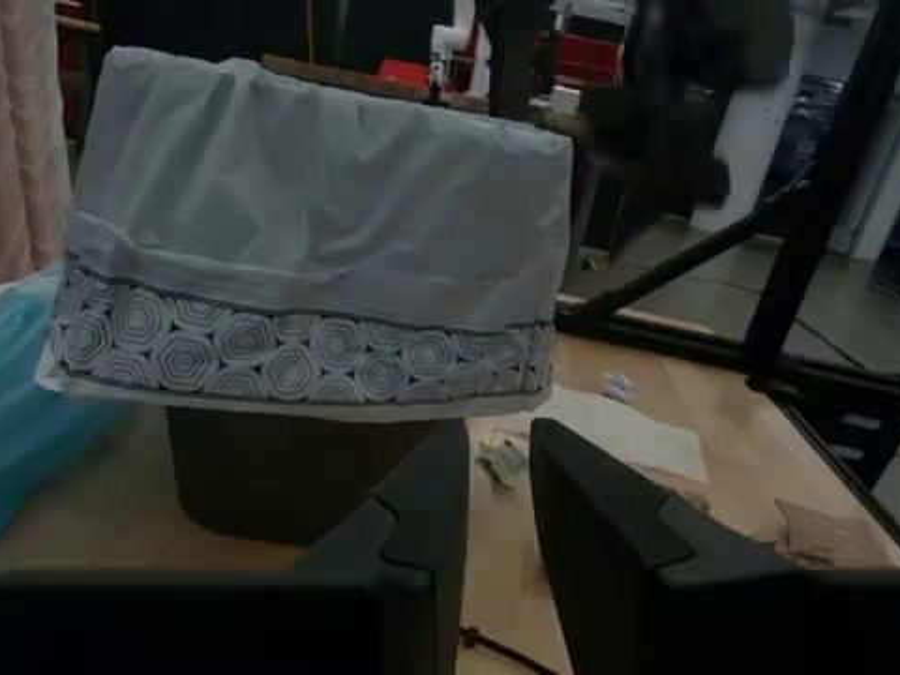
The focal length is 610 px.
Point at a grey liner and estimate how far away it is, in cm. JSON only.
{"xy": [314, 207], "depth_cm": 23.2}
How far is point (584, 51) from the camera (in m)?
4.003
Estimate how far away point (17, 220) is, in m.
1.225
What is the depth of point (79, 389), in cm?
21.6
